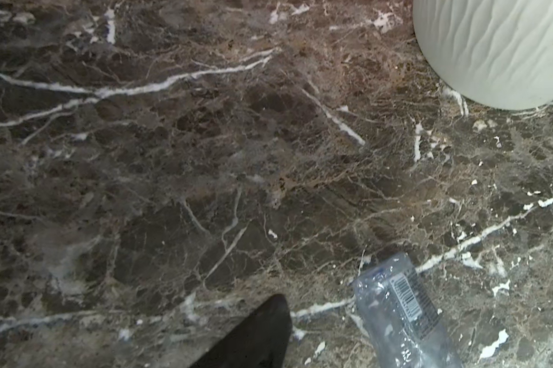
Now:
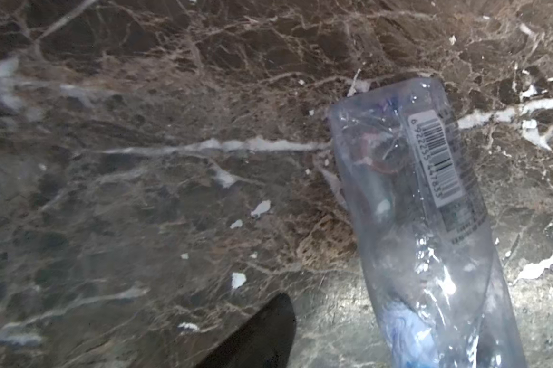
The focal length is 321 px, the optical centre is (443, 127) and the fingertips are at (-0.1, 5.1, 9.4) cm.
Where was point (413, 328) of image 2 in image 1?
out of view
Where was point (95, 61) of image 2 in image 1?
[231, 284]
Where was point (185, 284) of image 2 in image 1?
out of view
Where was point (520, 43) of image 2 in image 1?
[451, 209]
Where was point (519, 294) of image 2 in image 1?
out of view
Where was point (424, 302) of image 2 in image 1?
out of view
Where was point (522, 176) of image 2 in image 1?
[468, 289]
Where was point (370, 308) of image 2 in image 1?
out of view
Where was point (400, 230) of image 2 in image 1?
[396, 340]
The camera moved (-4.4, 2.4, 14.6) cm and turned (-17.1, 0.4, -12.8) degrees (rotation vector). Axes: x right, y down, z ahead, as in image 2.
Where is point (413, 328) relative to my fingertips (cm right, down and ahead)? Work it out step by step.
In image 1: out of view, so can't triangulate
Estimated depth: about 10.8 cm
Right of the camera: about -1.0 cm
Down from the camera: about 6.4 cm
From the fingertips = (right, down, depth) - fingertips = (-1.0, 6.4, 10.8) - (-0.1, 5.1, 9.4) = (-0.9, 1.3, 1.4) cm
Between the fingers? maybe
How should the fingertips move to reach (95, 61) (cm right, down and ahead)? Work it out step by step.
In image 1: (231, 284)
Lens distortion: small
Without the rotation = (231, 284) rotated by (17.1, -0.4, 12.8) degrees = (226, 133)
Disparity in x = 226 - 95 = 131 px
Pixels from centre = 226 - 443 = -217 px
Depth = (focal length * move right - pixels from centre * move ahead) / disparity = (321 * (-4.4) - (-217) * 14.6) / 131 = (-1412.4 - (-3168.2)) / 131 = 1755.8 / 131 = 13.4 cm
Right of the camera: about -14.6 cm
Down from the camera: about -2.5 cm
From the fingertips = (right, down, depth) - fingertips = (-14.6, -2.5, 13.4) - (-0.1, 5.1, 9.4) = (-14.5, -7.6, 4.0) cm
Between the fingers? no
